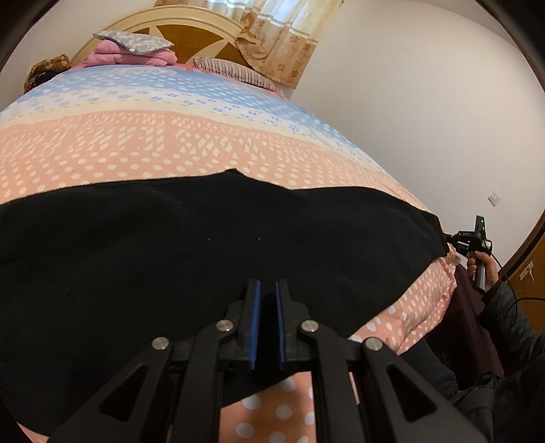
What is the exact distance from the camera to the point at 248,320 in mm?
84

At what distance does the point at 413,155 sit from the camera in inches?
49.09

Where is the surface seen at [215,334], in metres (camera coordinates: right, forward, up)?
(-0.020, 0.073, -0.039)

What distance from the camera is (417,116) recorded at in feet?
3.730

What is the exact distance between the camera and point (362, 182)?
357 mm

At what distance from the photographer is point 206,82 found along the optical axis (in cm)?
69.2

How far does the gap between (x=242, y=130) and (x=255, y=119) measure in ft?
0.446

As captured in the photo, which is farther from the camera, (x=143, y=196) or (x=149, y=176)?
(x=149, y=176)

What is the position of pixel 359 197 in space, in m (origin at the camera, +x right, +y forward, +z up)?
(0.128, 0.266, 0.048)

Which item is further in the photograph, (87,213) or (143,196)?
(143,196)

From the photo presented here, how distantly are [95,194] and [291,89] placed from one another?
225.1 centimetres

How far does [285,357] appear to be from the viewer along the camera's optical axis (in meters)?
0.065

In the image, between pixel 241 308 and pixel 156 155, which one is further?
pixel 156 155

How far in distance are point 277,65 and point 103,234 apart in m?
2.055

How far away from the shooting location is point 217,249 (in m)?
0.131

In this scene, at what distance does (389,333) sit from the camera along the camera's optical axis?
15.7 centimetres

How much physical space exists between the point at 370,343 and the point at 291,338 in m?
0.032
